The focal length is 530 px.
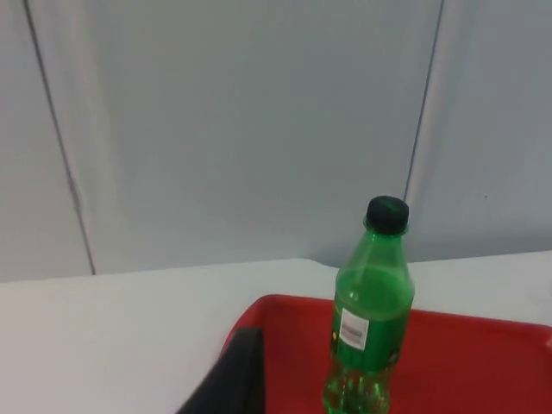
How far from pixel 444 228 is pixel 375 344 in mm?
350

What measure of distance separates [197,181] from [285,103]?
13.7cm

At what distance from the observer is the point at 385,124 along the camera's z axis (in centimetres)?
60.6

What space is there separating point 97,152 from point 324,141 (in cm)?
25.0

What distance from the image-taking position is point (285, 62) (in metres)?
0.54

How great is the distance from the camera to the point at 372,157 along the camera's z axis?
629mm

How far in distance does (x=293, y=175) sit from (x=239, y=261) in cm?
14.2

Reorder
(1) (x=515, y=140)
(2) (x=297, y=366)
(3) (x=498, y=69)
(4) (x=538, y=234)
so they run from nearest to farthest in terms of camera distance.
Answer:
(2) (x=297, y=366) → (3) (x=498, y=69) → (1) (x=515, y=140) → (4) (x=538, y=234)

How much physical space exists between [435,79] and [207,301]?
1.183ft

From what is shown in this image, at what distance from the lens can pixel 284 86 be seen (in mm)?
558

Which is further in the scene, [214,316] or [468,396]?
[214,316]

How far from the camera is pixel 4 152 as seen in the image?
552 millimetres

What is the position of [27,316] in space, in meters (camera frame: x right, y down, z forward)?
(-0.281, 0.112, 0.595)

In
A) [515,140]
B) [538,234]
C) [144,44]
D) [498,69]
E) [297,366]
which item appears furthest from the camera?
[538,234]

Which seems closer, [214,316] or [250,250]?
[214,316]

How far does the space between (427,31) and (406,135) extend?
0.12 m

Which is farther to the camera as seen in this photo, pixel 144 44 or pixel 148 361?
pixel 148 361

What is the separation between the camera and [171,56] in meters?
0.52

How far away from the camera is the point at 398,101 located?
1.936 ft

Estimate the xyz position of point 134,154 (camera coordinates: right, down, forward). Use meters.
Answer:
(-0.158, -0.068, 0.580)

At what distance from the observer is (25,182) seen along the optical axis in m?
0.57

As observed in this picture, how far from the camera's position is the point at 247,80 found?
550mm

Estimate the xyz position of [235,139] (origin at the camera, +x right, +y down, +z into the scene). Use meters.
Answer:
(-0.049, -0.086, 0.587)
